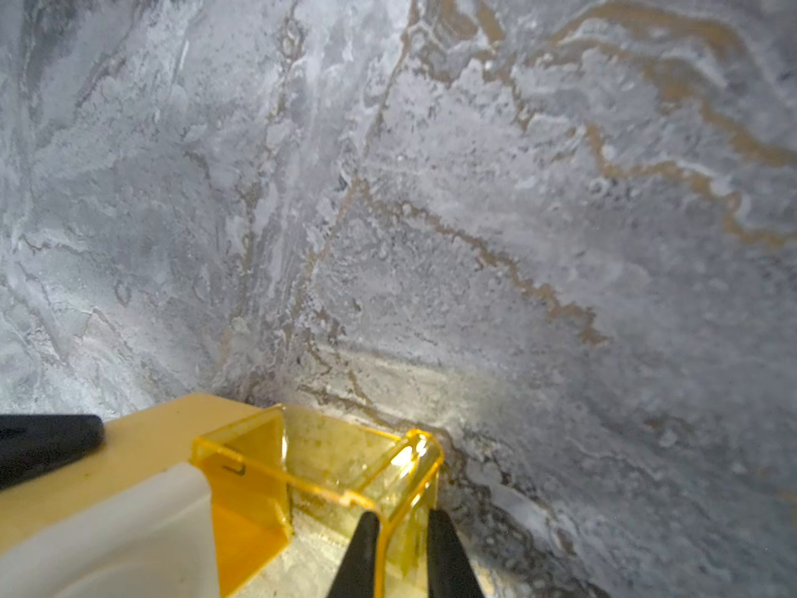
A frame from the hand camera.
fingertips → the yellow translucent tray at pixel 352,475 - 0.8 in
